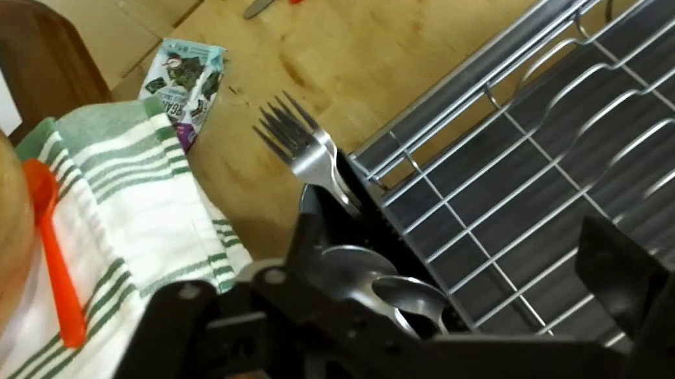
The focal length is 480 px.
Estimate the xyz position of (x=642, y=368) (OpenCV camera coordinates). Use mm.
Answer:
(49, 29, 76)

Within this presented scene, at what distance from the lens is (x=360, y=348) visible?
84 millimetres

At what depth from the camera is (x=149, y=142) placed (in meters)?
0.411

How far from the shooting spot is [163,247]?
1.170 ft

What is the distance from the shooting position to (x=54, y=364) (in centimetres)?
35.1

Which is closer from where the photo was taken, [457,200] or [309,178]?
[309,178]

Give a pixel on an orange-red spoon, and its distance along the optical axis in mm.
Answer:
[60, 269], 369 mm

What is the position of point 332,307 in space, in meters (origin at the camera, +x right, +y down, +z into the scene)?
(-0.001, 0.024, 0.097)

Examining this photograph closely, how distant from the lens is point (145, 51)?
1966mm

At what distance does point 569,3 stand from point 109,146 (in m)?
0.387

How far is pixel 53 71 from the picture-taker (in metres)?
0.481

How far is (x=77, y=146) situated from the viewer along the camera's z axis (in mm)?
411

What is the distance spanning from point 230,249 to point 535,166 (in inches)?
9.91

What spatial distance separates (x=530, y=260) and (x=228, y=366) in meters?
0.303

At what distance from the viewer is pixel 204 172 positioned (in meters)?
0.569

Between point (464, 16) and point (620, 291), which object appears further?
point (464, 16)

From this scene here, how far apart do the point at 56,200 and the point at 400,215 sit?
10.99 inches

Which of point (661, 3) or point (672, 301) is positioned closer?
point (672, 301)

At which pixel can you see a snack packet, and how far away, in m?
(184, 86), 0.563 m
